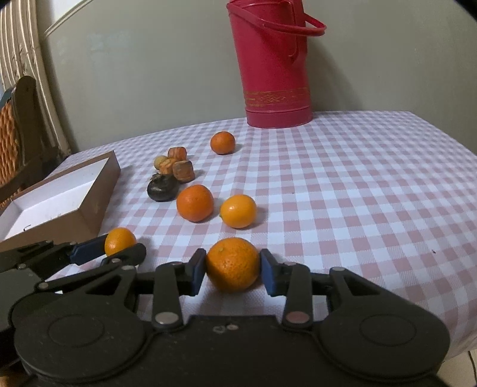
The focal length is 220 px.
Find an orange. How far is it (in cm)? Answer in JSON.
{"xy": [232, 261], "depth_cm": 12.4}
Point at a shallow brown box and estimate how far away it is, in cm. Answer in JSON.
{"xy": [65, 207], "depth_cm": 31.9}
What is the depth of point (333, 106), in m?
0.511
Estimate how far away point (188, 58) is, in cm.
49.7
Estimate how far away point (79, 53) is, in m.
0.492
